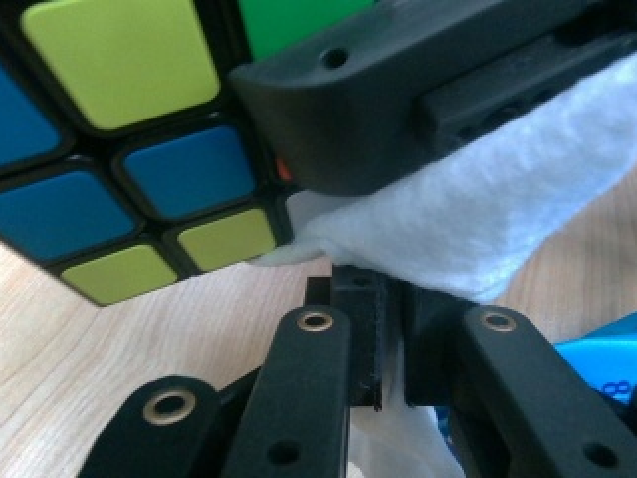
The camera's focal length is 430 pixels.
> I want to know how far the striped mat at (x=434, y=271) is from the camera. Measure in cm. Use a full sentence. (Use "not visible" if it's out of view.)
not visible
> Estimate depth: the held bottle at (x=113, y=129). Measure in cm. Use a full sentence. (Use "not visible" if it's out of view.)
not visible
